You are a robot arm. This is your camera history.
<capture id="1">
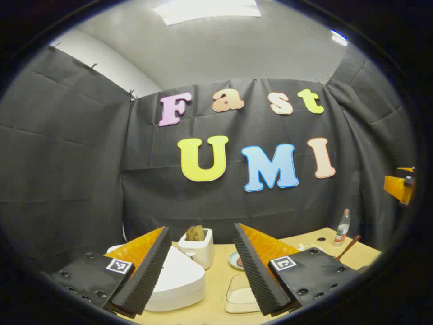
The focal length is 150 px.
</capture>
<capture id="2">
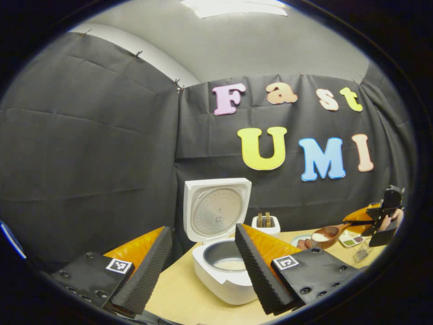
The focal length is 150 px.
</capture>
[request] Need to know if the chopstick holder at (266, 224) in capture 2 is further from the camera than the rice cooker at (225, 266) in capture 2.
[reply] Yes
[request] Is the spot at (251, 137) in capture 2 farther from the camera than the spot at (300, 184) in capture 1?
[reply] Yes
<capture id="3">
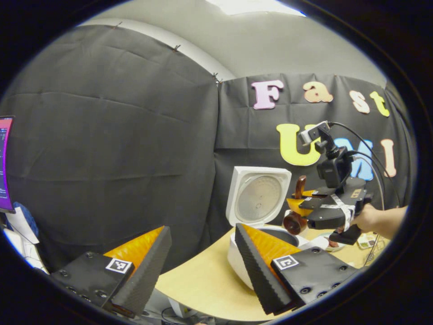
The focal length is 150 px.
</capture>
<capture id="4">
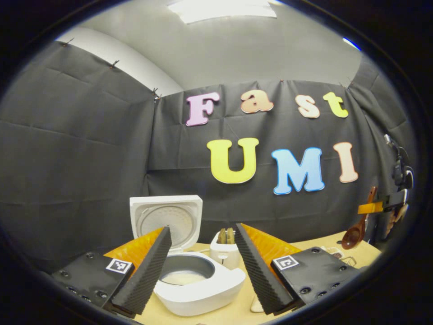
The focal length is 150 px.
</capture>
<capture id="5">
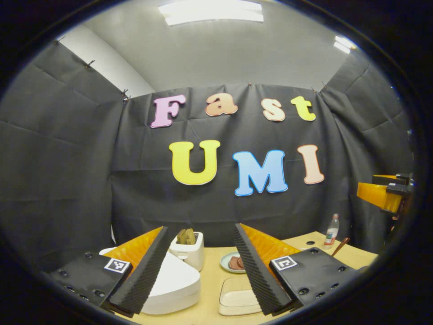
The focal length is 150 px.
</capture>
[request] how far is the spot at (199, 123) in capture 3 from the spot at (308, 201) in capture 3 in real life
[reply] 0.995m
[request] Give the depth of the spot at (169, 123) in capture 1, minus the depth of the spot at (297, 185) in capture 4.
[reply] 0.266m
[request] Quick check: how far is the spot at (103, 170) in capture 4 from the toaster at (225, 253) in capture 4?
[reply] 0.850m
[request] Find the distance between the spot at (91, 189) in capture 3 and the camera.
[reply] 0.442m
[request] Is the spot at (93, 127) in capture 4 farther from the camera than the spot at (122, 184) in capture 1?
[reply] No
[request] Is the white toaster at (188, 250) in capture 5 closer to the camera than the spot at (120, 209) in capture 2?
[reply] Yes
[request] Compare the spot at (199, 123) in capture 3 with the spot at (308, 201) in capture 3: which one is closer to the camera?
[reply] The spot at (308, 201) in capture 3
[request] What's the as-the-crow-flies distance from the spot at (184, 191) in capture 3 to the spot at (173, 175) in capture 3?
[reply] 0.169m
